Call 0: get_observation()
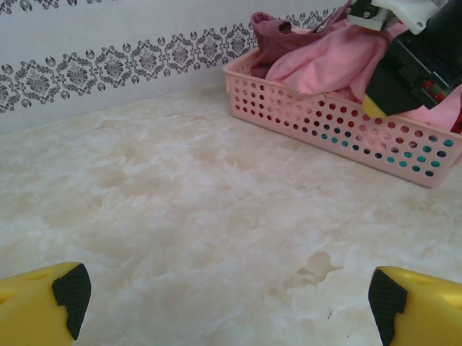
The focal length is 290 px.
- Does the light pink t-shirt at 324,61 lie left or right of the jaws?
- The light pink t-shirt at 324,61? right.
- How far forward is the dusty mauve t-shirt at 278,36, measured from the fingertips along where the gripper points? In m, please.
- 0.352 m or so.
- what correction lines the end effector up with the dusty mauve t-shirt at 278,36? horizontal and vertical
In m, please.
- You'd go 0.066 m to the right and 0.073 m up.
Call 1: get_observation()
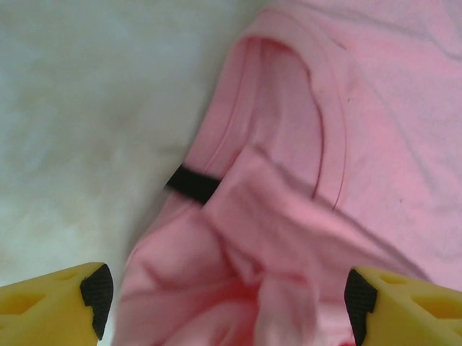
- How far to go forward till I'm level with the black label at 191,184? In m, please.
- About 0.058 m along the axis.
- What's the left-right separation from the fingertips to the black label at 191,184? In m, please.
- It's 0.019 m to the left.
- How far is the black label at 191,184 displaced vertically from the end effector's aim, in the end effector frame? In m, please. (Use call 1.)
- Go 0.005 m up.
